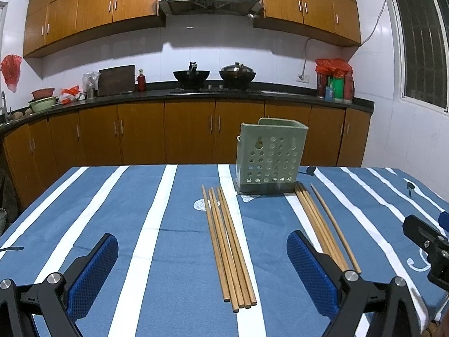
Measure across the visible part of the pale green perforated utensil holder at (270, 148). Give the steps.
True size ≈ 15.8 cm
Opposite edges: (269, 194), (273, 118)
Apparent size = √((273 - 269)² + (194 - 118)²) = 76 px
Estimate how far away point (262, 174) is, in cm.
38.9
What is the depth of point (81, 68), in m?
1.748
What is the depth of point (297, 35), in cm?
162.6
